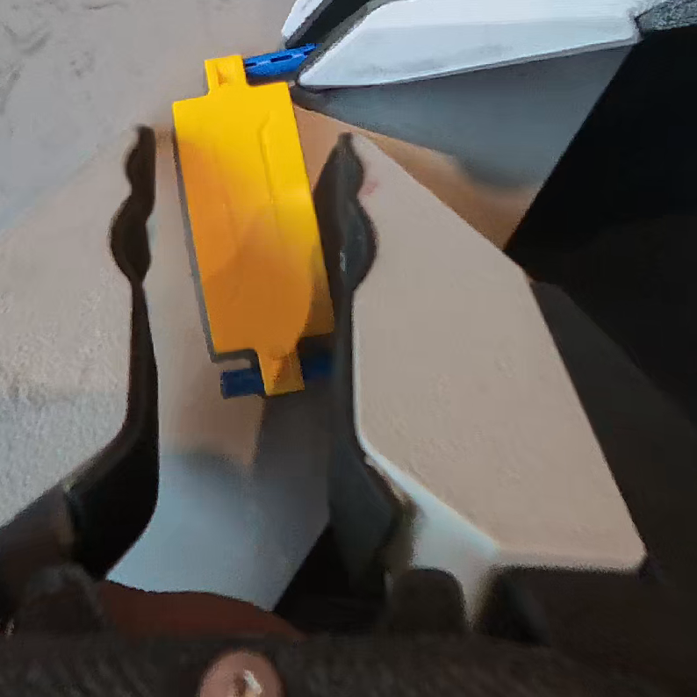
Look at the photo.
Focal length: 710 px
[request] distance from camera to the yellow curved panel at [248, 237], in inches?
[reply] 5.4 inches.
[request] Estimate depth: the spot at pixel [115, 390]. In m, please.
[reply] 0.078 metres.
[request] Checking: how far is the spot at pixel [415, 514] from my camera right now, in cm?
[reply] 7.3 centimetres.
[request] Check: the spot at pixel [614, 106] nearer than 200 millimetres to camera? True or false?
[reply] False.
